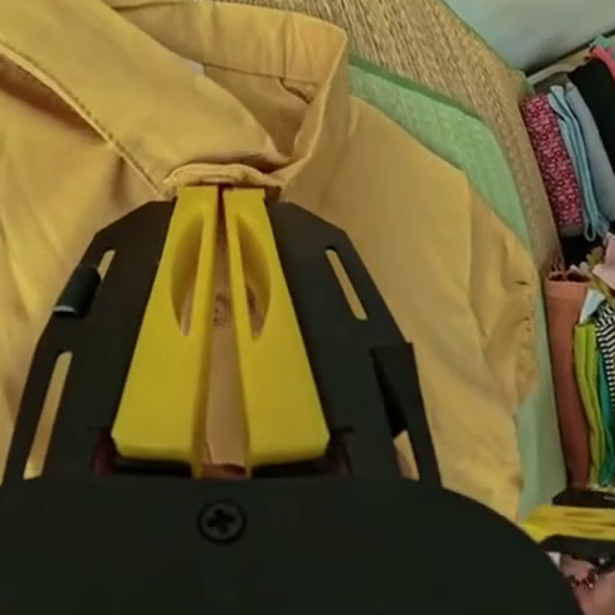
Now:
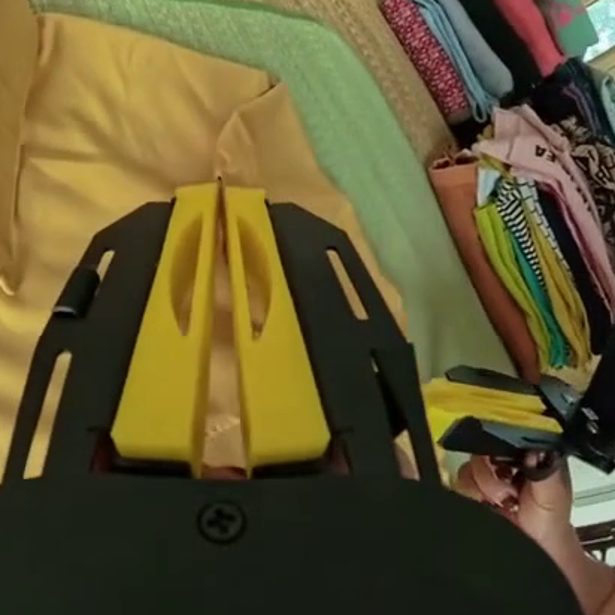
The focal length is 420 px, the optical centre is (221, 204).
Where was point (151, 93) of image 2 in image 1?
[395, 177]
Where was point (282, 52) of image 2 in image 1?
[463, 150]
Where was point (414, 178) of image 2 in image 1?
[533, 287]
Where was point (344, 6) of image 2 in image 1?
[498, 106]
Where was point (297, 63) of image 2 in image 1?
[472, 162]
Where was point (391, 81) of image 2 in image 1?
[525, 187]
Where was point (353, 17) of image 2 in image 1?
[503, 117]
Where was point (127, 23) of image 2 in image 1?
[376, 105]
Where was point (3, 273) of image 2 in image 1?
hidden
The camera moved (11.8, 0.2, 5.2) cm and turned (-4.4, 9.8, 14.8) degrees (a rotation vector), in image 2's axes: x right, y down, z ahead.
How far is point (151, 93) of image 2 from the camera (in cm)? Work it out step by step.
In image 1: (395, 177)
Lens distortion: too large to triangulate
Depth ≈ 28.0 cm
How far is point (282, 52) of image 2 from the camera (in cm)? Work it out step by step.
In image 1: (463, 150)
Lens distortion: too large to triangulate
Depth ≈ 44.8 cm
